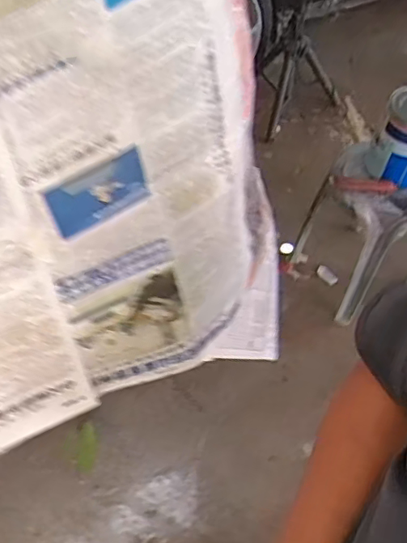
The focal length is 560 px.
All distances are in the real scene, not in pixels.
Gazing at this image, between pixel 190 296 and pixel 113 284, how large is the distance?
10.4 cm

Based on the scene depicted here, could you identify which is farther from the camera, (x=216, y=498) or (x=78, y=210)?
(x=216, y=498)

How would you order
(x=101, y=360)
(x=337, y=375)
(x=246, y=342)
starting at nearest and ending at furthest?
(x=101, y=360), (x=246, y=342), (x=337, y=375)

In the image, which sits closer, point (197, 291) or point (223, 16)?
point (223, 16)

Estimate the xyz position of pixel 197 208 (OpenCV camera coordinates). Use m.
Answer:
(-0.007, -0.067, 0.602)

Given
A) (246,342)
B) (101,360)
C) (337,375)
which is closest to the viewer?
(101,360)

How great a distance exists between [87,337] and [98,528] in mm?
1012

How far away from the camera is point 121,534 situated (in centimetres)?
141.9

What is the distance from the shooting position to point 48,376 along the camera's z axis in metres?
0.66

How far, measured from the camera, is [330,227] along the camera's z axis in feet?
6.79

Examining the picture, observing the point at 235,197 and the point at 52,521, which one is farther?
the point at 52,521

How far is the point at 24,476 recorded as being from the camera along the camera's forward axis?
1.46 m

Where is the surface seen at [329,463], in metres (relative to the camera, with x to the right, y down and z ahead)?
(0.108, 0.164, 0.471)

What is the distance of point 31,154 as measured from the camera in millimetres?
464

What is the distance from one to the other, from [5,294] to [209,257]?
0.23 meters

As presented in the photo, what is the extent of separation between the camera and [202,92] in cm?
53.4

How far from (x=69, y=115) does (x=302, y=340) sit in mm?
1506

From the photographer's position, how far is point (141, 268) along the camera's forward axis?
606 millimetres

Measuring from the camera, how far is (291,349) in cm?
184.0

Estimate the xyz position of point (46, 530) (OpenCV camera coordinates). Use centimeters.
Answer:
(-41.3, 68.2, 141.6)

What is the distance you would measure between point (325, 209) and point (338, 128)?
693 millimetres

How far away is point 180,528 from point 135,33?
51.81 inches

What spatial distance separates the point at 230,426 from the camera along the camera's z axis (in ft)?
5.30
